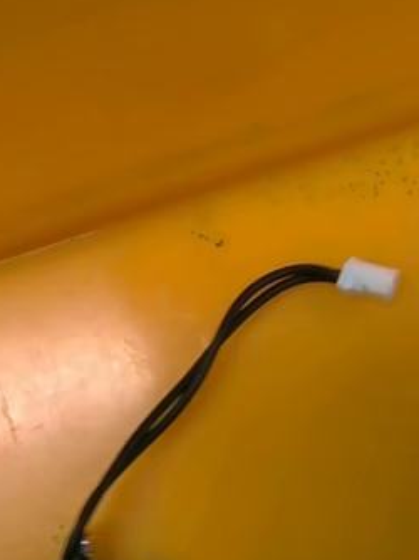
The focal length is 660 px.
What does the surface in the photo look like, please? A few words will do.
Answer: Smooth, shiny yellow-orange, with dark specks
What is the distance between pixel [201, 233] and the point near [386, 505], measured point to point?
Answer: Roughly 5.5 cm
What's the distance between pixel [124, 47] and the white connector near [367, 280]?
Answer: Roughly 6.1 cm
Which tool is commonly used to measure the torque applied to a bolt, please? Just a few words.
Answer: A torque wrench
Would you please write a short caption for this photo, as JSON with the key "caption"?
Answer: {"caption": "A black two-wire cable with a white connector against a yellow-orange background"}
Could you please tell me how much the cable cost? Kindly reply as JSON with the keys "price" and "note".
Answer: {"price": null, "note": "The price can't be told from the photo."}
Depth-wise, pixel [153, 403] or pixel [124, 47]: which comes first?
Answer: Pixel [124, 47]
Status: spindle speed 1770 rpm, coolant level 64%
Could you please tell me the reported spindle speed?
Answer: 1770 rpm
